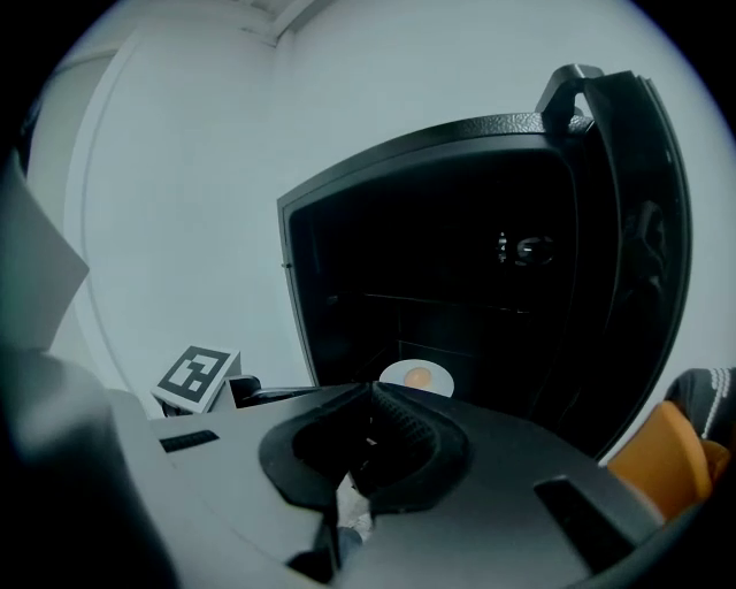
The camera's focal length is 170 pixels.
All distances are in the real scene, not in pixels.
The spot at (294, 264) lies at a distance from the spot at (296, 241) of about four centimetres.
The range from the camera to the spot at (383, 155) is fourteen centimetres.
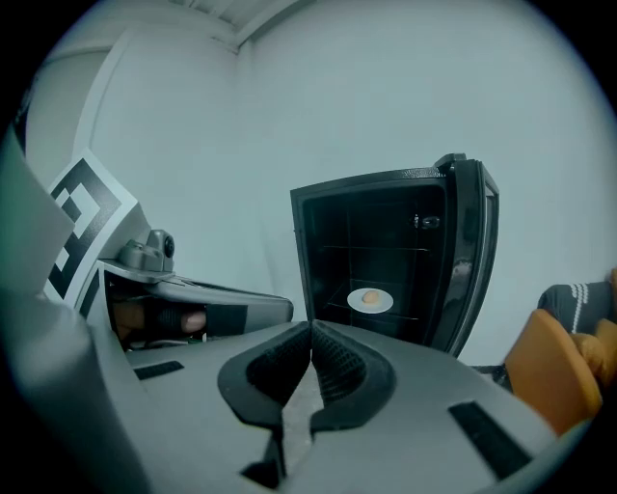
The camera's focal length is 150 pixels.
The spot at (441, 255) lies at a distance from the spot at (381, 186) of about nineteen centimetres.
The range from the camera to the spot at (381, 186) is twenty-seven centimetres.
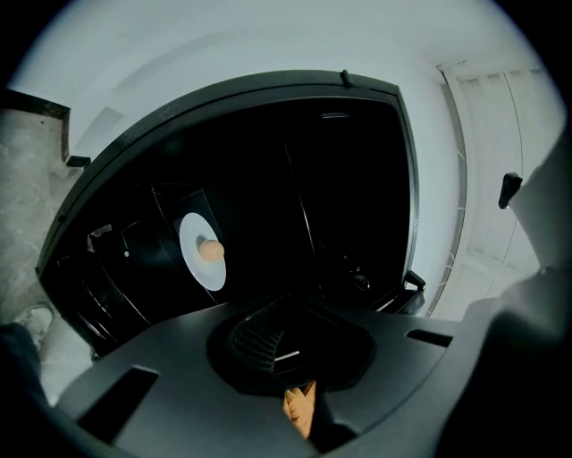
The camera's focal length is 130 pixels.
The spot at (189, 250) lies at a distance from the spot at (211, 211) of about twenty-two centimetres.
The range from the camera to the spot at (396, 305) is twenty centimetres.
